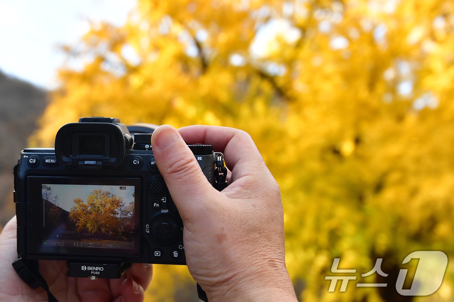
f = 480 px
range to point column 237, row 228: 10.6in
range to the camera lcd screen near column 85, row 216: 11.5in
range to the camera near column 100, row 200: 11.5in
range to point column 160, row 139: 10.8in
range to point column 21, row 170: 11.8in
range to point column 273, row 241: 11.1in
